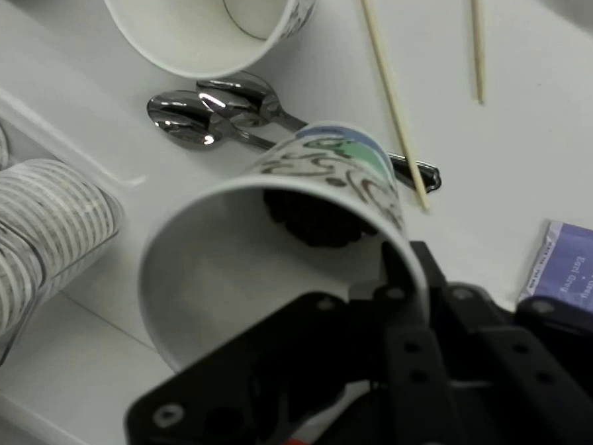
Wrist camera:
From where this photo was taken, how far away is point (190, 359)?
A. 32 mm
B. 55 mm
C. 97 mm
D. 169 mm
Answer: D. 169 mm
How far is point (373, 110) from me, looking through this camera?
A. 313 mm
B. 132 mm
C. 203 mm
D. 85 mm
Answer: A. 313 mm
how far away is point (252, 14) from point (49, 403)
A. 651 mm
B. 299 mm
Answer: B. 299 mm
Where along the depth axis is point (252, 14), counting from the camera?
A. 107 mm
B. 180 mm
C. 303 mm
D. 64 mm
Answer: C. 303 mm
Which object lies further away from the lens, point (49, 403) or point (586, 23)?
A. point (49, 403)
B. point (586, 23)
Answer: A. point (49, 403)
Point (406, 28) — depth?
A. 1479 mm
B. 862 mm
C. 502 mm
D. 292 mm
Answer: D. 292 mm
